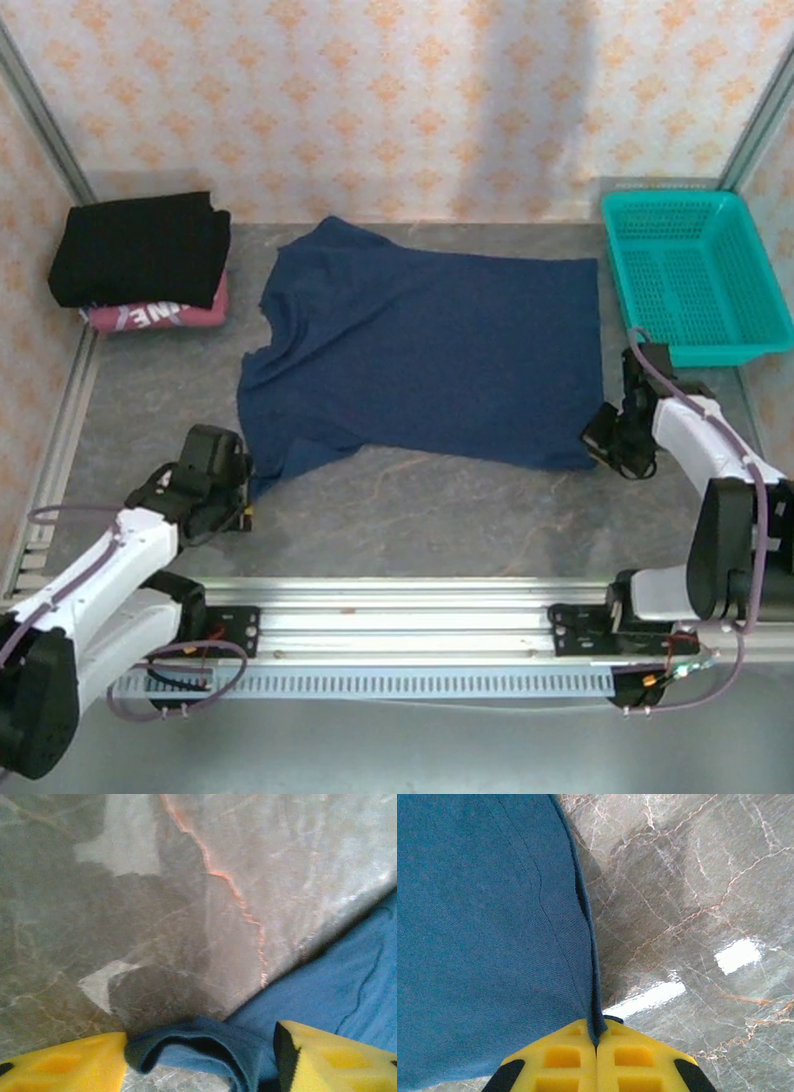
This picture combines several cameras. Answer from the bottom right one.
For this image, determine the depth of the navy t-shirt seen at (477, 930).
A) 123 mm
B) 177 mm
C) 254 mm
D) 365 mm
=> A) 123 mm
What is the distance between the camera and the surface at (467, 961)?
A) 566 mm
B) 273 mm
C) 63 mm
D) 131 mm
=> D) 131 mm
As seen in the photo, which lies farther from the camera: the surface at (424, 1007) or the surface at (486, 916)?
A) the surface at (486, 916)
B) the surface at (424, 1007)
=> B) the surface at (424, 1007)
how far away is the surface at (707, 985) from the camera in this shot
A) 111 mm
B) 67 mm
=> A) 111 mm
